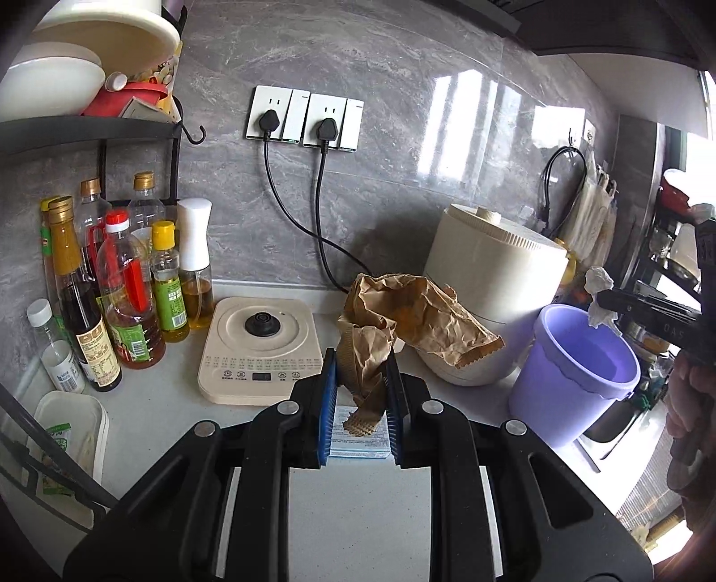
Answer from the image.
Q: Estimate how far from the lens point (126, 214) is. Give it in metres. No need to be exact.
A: 0.24 metres
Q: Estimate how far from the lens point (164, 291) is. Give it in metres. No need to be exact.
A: 0.32 metres
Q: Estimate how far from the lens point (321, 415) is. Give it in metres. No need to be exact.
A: 0.07 metres
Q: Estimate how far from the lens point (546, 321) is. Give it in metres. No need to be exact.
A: 0.34 metres
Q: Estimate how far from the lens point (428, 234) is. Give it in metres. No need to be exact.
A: 0.52 metres
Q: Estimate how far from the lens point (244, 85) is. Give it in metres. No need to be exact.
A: 0.31 metres
